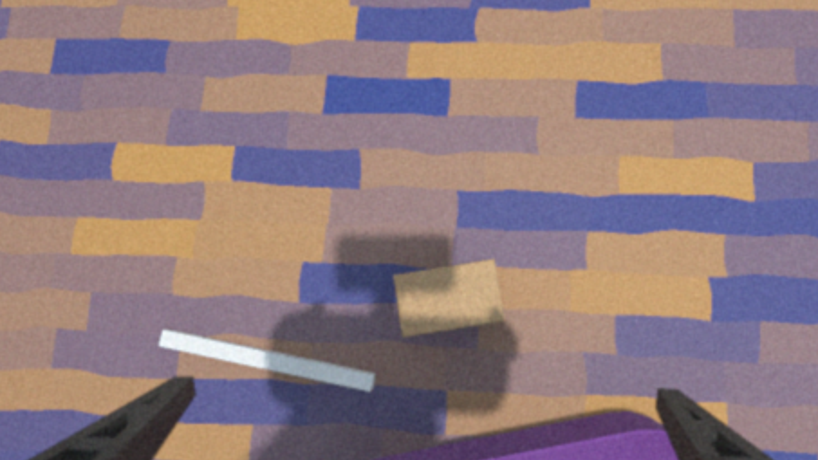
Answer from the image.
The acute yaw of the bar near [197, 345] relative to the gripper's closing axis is 10°.
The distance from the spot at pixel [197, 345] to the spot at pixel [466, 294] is 0.17 m.
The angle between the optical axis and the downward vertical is 10°.
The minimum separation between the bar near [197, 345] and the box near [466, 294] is 0.03 m.
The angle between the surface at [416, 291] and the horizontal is 0°.
